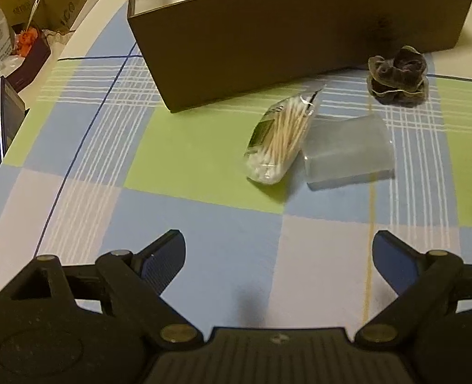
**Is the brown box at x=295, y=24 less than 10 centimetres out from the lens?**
nope

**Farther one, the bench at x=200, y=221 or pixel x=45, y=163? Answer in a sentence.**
Pixel x=45, y=163 sits farther back.

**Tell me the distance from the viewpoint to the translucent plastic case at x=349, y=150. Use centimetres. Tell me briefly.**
About 25.3 centimetres from the camera.

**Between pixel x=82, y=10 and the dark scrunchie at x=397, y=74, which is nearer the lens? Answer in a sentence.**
The closer one is the dark scrunchie at x=397, y=74.

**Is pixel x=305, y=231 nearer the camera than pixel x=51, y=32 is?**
yep

